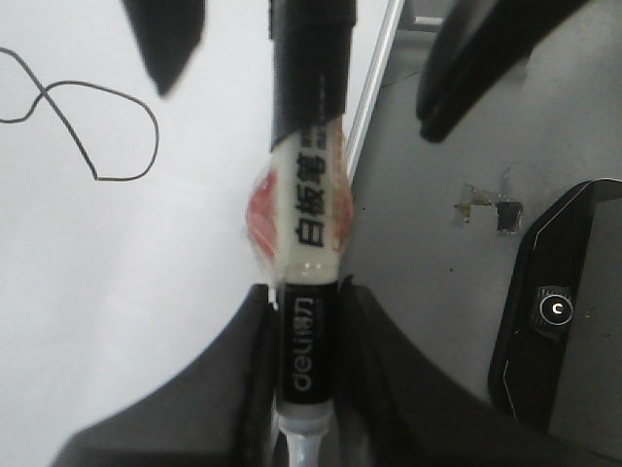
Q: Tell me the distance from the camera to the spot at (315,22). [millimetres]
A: about 100 millimetres
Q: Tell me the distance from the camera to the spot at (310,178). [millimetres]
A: about 106 millimetres
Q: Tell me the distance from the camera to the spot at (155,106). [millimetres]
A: about 322 millimetres
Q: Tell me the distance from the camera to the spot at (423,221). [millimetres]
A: about 1103 millimetres
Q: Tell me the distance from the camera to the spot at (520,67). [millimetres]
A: about 1156 millimetres
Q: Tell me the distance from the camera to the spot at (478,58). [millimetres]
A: about 82 millimetres
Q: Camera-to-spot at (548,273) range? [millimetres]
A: about 875 millimetres
